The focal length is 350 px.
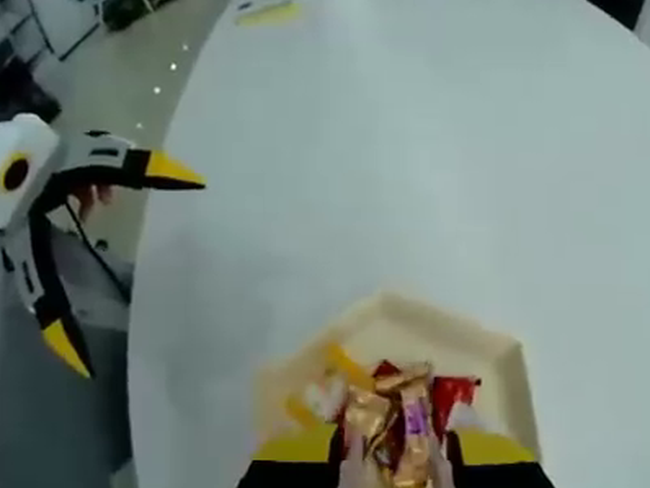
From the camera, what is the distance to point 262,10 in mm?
750

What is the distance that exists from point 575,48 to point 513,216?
1.838 ft

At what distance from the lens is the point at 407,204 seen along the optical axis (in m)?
0.341

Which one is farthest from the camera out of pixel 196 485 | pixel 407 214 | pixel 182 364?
pixel 407 214

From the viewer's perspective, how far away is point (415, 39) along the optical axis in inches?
21.23

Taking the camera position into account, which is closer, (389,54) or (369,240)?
(369,240)

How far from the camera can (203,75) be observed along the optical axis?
0.581 m

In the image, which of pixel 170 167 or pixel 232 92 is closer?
pixel 170 167

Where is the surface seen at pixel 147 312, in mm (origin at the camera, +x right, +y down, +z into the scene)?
(-191, 65, 330)

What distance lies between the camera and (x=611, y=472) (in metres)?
0.166

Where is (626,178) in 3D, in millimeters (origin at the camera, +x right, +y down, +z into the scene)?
(381, -100, 319)

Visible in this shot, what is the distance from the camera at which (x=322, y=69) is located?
1.676 ft

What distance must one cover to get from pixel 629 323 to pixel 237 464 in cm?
38.4

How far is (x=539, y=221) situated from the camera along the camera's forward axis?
307mm

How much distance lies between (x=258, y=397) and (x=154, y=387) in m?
0.114

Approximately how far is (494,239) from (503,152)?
130mm

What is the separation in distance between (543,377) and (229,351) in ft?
0.895

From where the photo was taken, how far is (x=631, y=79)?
0.449 meters

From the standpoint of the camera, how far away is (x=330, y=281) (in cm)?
31.0

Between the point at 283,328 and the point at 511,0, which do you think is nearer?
the point at 283,328

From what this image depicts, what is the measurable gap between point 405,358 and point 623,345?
0.698 feet

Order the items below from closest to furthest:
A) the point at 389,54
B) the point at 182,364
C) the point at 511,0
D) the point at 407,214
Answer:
the point at 182,364, the point at 407,214, the point at 389,54, the point at 511,0

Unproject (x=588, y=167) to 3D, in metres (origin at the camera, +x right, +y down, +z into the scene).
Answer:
(0.321, -0.108, 0.336)
